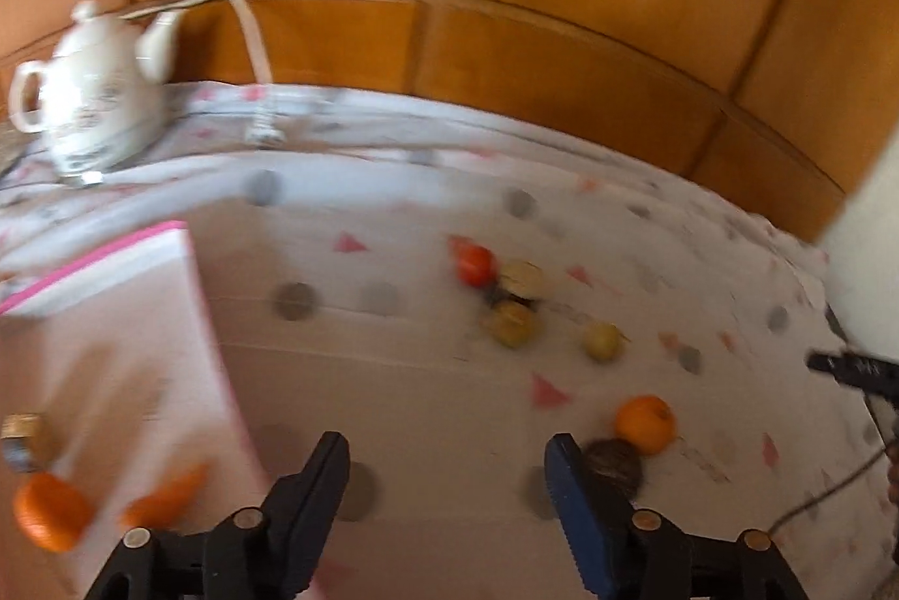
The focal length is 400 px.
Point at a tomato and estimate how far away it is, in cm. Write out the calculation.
Position in the image: (473, 264)
Edge pixels: (473, 243), (478, 287)
Span in the image = √((478 − 473)² + (287 − 243)²) = 44 px
Physical span ≈ 3.1 cm
Depth = focal length × physical span / span in the image = 400 × 3.1 / 44 = 28.2 cm
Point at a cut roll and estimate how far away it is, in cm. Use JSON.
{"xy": [522, 277], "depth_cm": 26.6}
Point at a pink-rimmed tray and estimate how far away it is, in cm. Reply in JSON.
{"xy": [123, 297], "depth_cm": 20.7}
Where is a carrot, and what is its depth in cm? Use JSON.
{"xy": [166, 499], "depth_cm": 13.9}
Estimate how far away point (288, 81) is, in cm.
37.7
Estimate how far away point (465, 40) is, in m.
0.351
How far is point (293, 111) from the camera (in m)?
0.382
